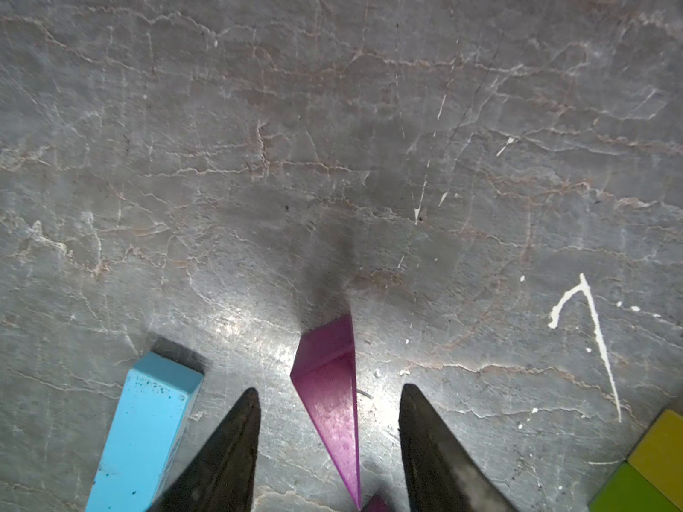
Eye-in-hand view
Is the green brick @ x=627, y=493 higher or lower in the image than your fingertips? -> lower
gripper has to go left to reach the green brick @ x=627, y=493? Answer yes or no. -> no
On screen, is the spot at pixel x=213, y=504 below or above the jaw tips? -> below
